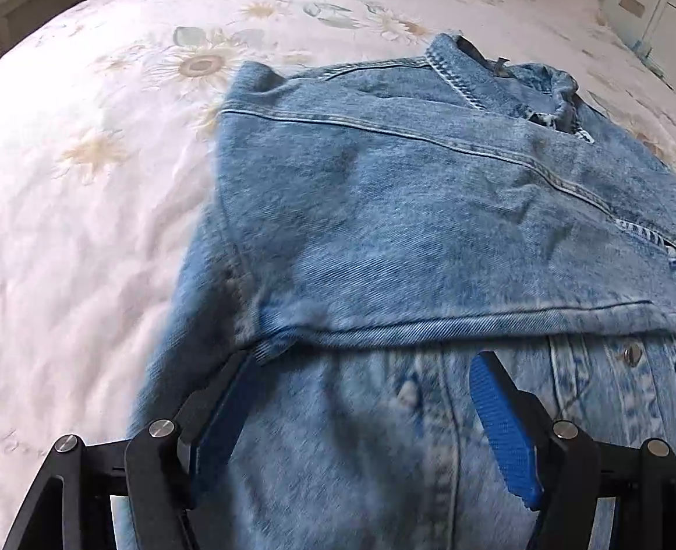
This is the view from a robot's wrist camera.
the spot at pixel 611,281 distance to camera	0.177 metres.
measured distance the spot at pixel 634,365 to the spot at pixel 357,178	0.207 metres.
proximity winner the spot at pixel 579,115 vs the spot at pixel 246,545	The spot at pixel 246,545.
further back: the spot at pixel 314,441 or the spot at pixel 357,178	The spot at pixel 357,178.
